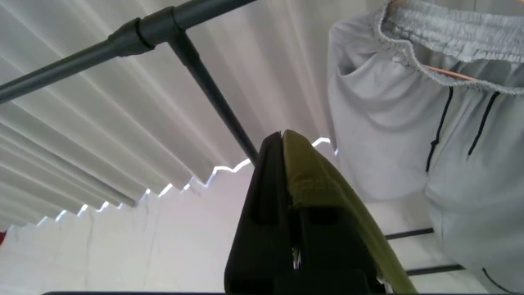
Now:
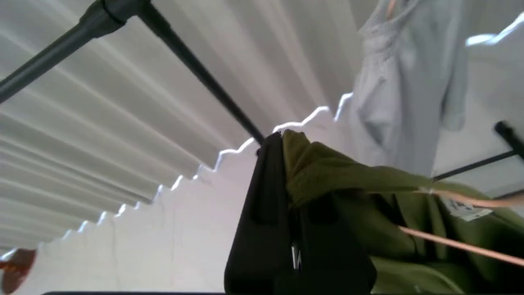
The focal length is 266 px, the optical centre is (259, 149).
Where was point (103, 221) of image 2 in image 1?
[83, 214]
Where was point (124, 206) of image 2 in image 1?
[108, 203]
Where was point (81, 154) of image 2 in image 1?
[75, 145]
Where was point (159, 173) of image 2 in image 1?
[149, 177]
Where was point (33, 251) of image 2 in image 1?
[4, 234]
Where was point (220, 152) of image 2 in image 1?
[215, 168]
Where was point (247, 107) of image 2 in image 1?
[251, 128]
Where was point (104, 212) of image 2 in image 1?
[85, 205]
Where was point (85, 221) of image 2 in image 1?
[64, 211]
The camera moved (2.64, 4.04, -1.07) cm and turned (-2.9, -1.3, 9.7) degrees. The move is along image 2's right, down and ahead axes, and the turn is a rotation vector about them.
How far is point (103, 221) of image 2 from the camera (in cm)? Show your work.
In image 1: (83, 214)
Lens distortion: small
Without the rotation = (83, 214) rotated by (2.9, 1.3, -9.7) degrees = (106, 226)
Shift in y = 226 - 221 = 5 px, too small to triangulate
Depth by eye ~ 193.5 cm
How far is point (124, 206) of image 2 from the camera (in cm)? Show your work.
In image 1: (108, 203)
Lens distortion: small
Without the rotation = (108, 203) rotated by (2.9, 1.3, -9.7) degrees = (127, 212)
Shift in y = 212 - 206 = 6 px, too small to triangulate
Depth by eye ~ 183.5 cm
